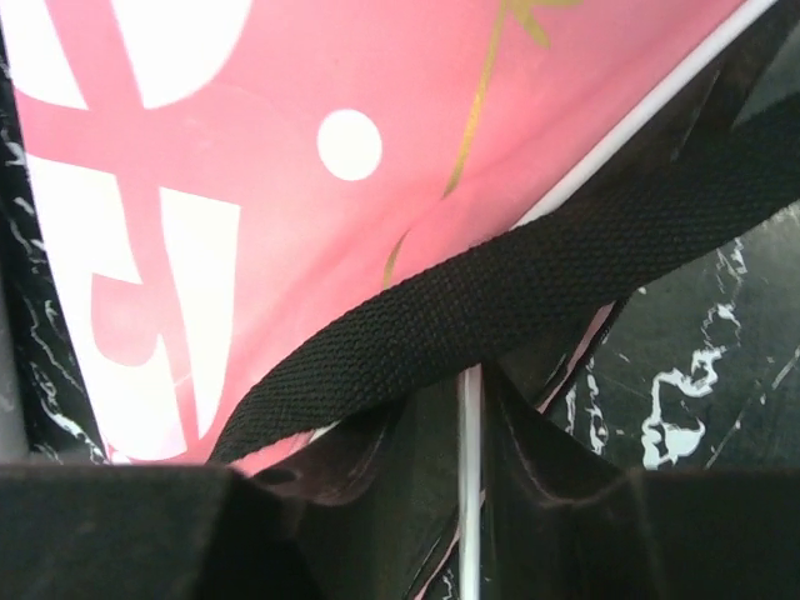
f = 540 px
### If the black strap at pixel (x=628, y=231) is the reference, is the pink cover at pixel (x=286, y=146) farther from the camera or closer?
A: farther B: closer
A

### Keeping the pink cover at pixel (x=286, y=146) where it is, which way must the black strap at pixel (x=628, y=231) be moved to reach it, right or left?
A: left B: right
A

